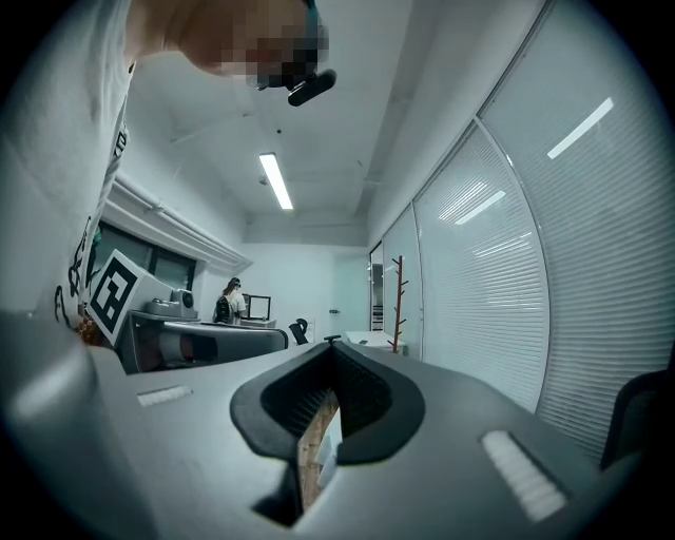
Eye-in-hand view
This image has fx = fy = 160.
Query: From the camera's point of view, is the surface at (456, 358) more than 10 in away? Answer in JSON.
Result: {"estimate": true}
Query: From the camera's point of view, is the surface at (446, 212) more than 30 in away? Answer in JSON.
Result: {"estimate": true}
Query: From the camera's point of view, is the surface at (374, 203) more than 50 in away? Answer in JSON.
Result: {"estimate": true}
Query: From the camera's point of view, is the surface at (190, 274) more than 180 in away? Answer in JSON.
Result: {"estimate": false}
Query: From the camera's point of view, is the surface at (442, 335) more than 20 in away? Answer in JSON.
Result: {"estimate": true}
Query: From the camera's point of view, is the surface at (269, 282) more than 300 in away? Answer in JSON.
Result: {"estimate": false}
